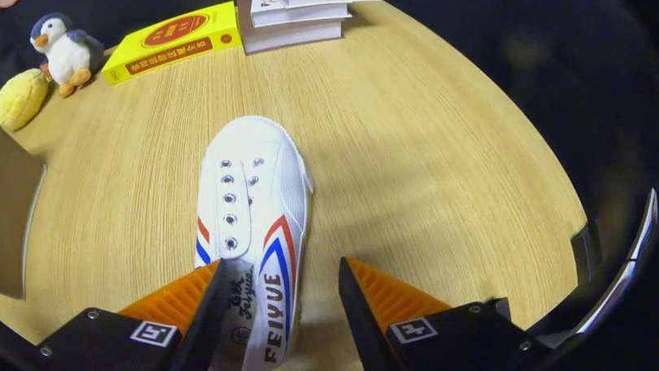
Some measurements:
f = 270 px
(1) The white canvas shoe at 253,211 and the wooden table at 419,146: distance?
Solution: 17.5 centimetres
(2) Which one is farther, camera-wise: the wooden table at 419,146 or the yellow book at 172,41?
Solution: the yellow book
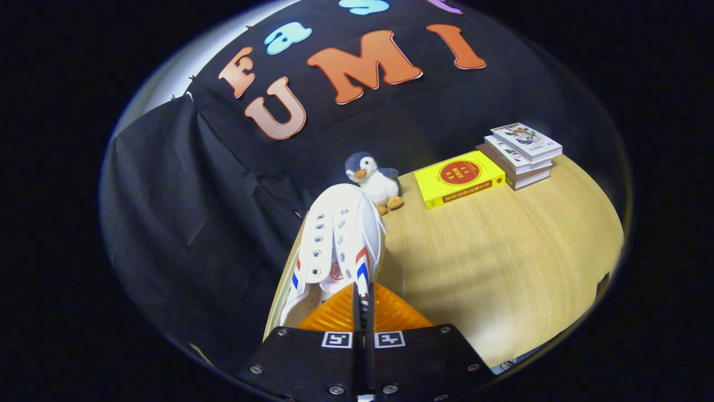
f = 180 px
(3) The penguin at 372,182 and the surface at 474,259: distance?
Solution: 38.5 centimetres
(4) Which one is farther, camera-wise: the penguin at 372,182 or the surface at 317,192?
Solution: the surface at 317,192
